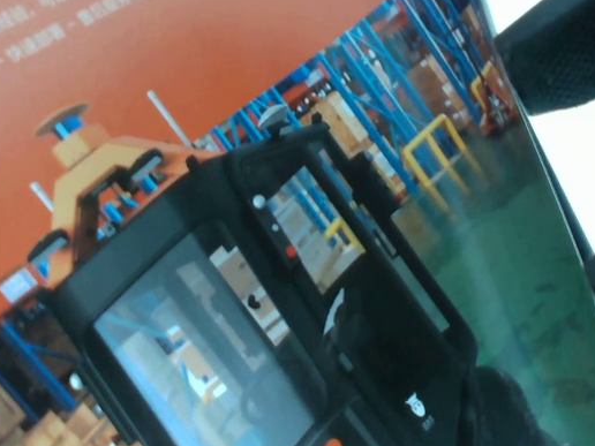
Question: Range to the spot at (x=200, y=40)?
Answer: 164 millimeters

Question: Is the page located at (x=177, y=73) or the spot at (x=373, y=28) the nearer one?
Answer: the page located at (x=177, y=73)

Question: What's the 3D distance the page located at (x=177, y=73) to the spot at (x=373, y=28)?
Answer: 59 millimeters

